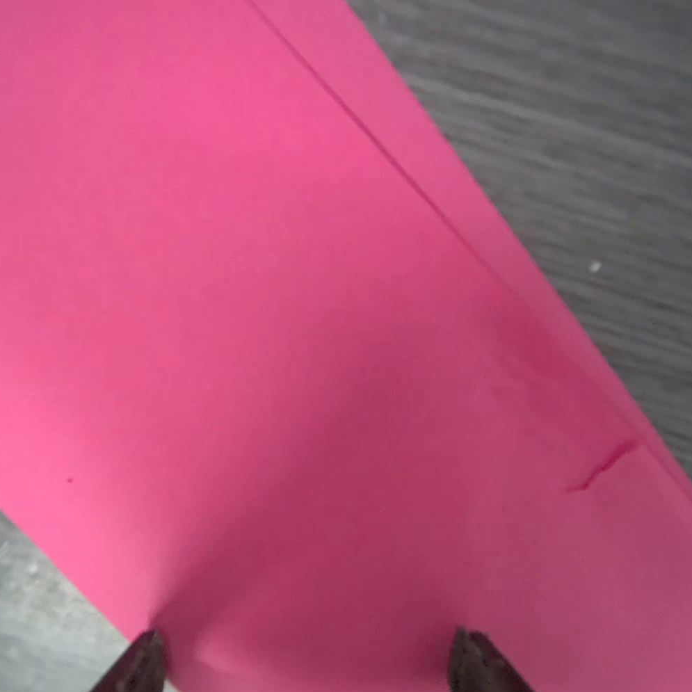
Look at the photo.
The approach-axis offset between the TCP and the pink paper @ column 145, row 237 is 0.025 metres.
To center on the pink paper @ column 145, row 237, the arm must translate left.
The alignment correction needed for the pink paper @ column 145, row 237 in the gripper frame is 0.034 metres left and 0.072 metres up.
